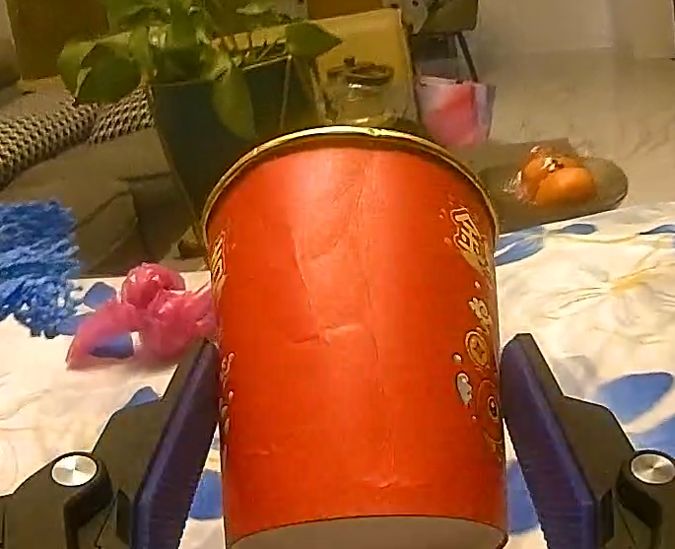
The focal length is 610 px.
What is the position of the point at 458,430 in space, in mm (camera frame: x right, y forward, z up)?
(19, 96, -26)

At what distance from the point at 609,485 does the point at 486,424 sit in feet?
0.099

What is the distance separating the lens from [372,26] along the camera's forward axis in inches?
79.11

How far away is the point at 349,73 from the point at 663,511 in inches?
39.55

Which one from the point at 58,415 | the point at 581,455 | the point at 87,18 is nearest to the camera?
the point at 581,455

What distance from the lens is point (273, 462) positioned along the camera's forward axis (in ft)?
0.313

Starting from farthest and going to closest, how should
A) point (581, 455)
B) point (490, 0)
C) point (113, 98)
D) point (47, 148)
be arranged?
point (490, 0)
point (47, 148)
point (113, 98)
point (581, 455)

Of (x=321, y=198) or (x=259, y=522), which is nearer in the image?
(x=259, y=522)

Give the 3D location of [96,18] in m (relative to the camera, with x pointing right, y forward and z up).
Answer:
(-1.436, 3.149, 1.461)

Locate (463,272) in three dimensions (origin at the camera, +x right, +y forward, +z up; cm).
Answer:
(2.4, 11.5, 0.0)

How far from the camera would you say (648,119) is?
8.231 ft

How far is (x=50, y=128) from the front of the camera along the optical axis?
1.914m

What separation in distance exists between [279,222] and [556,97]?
132.90 inches

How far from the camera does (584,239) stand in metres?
0.400

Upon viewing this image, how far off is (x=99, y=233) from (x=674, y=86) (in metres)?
3.072

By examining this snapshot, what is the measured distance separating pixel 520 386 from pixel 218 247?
68 mm

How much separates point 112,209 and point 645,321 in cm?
143.5

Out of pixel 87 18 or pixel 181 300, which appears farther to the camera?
pixel 87 18

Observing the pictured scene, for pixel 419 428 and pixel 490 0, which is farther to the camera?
pixel 490 0

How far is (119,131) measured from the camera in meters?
2.015

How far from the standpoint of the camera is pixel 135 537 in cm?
7.0

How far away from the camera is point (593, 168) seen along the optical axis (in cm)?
80.8

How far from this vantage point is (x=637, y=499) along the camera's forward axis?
69 millimetres
